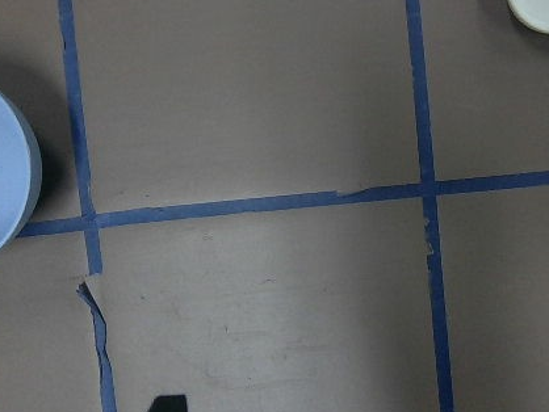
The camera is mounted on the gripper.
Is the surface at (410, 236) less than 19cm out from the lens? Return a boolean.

false

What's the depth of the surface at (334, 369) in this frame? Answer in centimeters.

The surface at (334, 369) sits about 43.5cm away.

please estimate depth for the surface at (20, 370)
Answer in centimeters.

45.6cm.

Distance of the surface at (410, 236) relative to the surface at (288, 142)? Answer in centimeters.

My estimate is 10.9cm.

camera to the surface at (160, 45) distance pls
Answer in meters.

Roughly 0.431m.

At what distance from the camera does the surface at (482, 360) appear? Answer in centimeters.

42.4cm.

